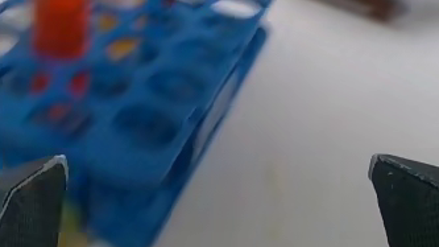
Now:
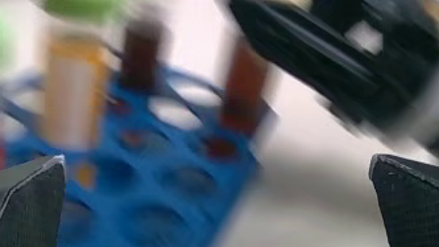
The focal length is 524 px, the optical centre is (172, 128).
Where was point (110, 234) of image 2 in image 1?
[173, 60]
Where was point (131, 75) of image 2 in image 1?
out of view
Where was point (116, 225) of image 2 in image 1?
[176, 56]
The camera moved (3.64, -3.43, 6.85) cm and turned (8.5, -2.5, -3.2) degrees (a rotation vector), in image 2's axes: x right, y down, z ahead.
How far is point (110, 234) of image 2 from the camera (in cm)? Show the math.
In image 1: (173, 60)
Lens distortion: small
With the camera's turn undone = (173, 60) rotated by (-8.5, 2.5, 3.2) degrees = (197, 139)
Parallax in y = 139 − 234 = -95 px
Pixels from centre = 139 − 128 = 11 px
Depth = (focal length × move down − pixels from centre × move ahead) / parallax = (524 × (-3.43) − 11 × 6.85) / (-95) = (-1797.32 − 75.35) / (-95) = -1872.67 / (-95) = 19.7 cm
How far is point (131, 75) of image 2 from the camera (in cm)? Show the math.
In image 1: out of view, so can't triangulate
Depth ≈ 29.5 cm
